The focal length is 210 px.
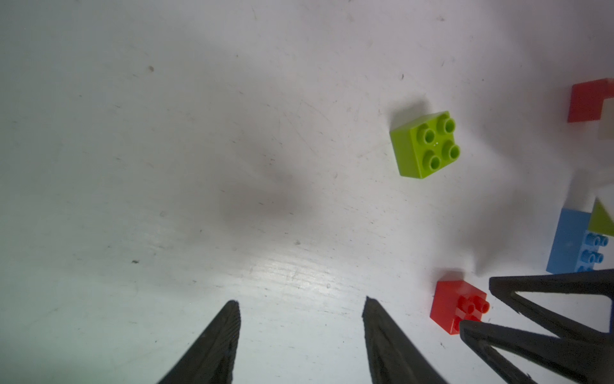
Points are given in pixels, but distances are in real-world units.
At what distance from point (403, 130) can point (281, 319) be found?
0.14 m

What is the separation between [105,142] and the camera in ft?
0.34

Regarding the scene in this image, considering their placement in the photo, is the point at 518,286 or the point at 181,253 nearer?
the point at 181,253

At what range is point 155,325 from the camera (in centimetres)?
12.2

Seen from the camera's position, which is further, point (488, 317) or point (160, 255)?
point (488, 317)

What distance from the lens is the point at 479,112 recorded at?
0.547 feet

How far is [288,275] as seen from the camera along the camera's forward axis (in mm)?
141

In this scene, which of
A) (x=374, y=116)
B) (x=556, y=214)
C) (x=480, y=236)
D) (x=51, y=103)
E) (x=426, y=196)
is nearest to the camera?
(x=51, y=103)

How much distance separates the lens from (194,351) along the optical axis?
2.59 inches

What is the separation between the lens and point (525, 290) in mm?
163

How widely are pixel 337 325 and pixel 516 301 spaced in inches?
5.58

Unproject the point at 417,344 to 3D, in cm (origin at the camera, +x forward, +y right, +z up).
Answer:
(18.3, 9.7, -12.4)

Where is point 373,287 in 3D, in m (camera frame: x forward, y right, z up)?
(0.162, 0.052, -0.069)

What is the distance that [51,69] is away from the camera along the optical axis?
9.5 centimetres

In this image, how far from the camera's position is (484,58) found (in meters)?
0.16

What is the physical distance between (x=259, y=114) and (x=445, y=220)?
6.35 inches

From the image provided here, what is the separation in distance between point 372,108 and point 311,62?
48mm
